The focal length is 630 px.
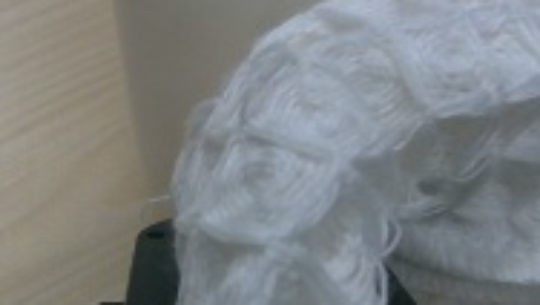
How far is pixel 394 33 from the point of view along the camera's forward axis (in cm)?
9.1

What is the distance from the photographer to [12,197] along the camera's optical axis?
0.728 feet

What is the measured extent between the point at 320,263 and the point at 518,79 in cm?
3.8

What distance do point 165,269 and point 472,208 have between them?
0.161ft

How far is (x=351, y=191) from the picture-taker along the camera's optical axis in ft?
0.263

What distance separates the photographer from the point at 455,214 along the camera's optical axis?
102 mm

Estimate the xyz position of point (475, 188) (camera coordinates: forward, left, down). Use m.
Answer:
(0.099, -0.031, 0.006)

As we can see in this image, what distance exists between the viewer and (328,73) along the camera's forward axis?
0.289ft

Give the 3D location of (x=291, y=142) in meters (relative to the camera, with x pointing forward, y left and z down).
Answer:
(0.080, -0.002, -0.001)

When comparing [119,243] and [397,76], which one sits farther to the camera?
[119,243]

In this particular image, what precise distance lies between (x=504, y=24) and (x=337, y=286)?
4.6 centimetres

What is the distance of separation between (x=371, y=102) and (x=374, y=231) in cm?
1.8

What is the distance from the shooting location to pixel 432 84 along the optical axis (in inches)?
3.42

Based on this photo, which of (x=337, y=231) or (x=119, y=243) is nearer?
(x=337, y=231)

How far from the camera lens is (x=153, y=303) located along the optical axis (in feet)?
0.273

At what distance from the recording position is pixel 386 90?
88 millimetres

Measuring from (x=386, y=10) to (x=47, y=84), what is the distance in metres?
0.201

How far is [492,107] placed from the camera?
0.292 ft

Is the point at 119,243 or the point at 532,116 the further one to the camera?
the point at 119,243

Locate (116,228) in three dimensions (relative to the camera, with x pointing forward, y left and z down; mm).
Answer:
(218, 55, 27)

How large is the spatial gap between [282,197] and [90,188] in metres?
0.166
